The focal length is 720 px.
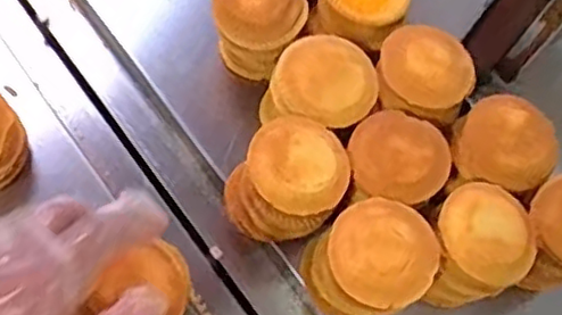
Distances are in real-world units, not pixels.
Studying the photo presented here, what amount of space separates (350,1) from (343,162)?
0.470ft

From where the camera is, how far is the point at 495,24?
141.3 cm

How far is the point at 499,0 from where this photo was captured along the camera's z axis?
4.452ft

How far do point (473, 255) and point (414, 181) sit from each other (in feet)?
0.21

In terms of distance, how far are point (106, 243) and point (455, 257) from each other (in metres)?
0.25

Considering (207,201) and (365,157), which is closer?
(365,157)

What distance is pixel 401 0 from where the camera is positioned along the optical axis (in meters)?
0.58

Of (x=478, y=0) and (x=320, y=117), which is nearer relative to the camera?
(x=320, y=117)

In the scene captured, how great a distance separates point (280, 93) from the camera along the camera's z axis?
534 millimetres

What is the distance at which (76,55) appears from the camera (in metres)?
0.62

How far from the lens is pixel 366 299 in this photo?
0.47 m

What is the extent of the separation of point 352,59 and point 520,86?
1.14 meters

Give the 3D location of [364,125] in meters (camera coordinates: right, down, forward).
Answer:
(0.060, -0.023, 0.528)

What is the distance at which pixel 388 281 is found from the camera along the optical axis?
1.548ft

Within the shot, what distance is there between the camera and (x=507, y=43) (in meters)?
1.49

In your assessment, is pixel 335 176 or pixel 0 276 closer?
pixel 0 276

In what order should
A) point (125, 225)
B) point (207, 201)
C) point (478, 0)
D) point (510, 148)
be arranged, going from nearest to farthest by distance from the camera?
1. point (125, 225)
2. point (510, 148)
3. point (207, 201)
4. point (478, 0)

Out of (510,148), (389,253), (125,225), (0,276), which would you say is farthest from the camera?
(510,148)

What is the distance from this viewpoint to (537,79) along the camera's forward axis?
5.125ft

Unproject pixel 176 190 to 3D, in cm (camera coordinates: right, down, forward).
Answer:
(-8.6, 2.7, 58.9)

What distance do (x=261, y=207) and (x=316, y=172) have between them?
0.168ft

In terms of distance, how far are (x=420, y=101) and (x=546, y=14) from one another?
980 millimetres

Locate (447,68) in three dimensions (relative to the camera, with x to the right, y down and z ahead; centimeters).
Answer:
(12.4, -6.6, 55.1)
